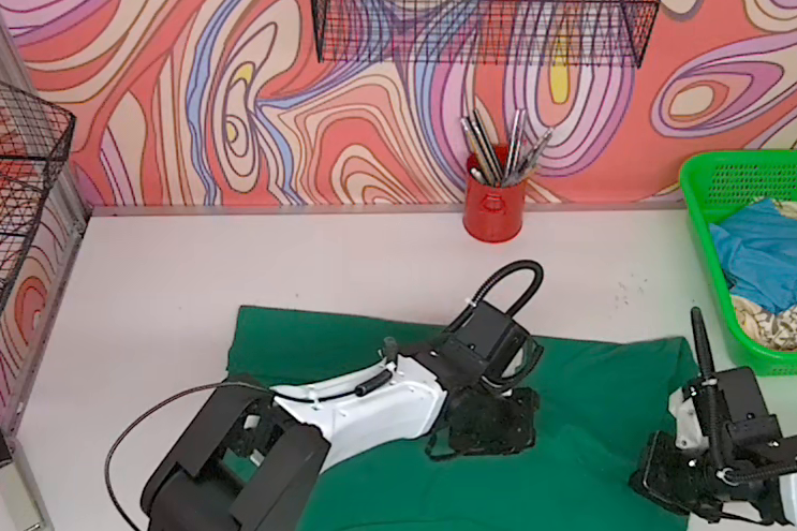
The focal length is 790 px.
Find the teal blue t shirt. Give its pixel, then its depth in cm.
(771, 257), 111.0 cm
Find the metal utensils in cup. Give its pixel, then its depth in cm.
(498, 164), 117.6 cm
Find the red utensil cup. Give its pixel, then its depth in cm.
(492, 212), 116.3 cm
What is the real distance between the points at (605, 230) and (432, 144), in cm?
29.9
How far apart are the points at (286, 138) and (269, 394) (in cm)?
70.5
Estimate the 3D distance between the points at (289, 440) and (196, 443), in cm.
7.1
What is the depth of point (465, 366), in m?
0.774
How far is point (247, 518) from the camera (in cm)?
51.8
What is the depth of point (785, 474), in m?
0.641
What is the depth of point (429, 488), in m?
0.931
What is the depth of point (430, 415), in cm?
69.0
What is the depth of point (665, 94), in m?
1.146
